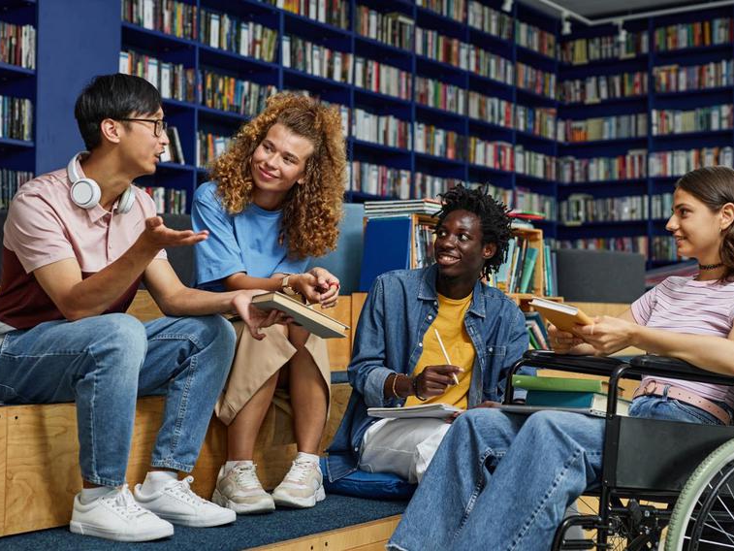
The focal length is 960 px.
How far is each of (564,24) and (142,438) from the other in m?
6.87

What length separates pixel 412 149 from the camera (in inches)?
276

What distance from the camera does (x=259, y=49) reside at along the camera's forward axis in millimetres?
5961

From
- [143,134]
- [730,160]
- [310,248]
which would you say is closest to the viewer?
[143,134]

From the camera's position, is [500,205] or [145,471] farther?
[500,205]

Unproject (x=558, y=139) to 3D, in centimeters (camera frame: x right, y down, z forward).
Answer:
(172, -122, 858)

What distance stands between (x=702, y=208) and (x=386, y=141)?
5.00 m

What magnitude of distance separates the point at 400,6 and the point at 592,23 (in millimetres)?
2171

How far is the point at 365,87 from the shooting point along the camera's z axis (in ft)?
21.8

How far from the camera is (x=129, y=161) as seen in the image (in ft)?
6.51

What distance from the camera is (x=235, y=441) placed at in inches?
84.6

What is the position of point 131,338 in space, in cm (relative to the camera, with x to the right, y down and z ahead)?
(-43, 12, 178)

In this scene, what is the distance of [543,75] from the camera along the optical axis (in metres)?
8.43

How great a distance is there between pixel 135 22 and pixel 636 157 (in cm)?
467

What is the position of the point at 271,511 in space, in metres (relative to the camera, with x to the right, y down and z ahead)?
(-0.21, 0.51, 2.08)

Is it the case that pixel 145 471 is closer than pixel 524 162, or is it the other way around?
pixel 145 471

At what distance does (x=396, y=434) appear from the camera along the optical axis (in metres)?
2.24

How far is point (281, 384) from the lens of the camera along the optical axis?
233 cm

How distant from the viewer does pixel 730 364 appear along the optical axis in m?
1.68

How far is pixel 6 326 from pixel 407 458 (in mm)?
919

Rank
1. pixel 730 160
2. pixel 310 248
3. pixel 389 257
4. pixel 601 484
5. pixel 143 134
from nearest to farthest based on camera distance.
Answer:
1. pixel 601 484
2. pixel 143 134
3. pixel 310 248
4. pixel 389 257
5. pixel 730 160

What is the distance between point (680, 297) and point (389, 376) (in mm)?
664

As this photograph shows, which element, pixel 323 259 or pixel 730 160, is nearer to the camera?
pixel 323 259
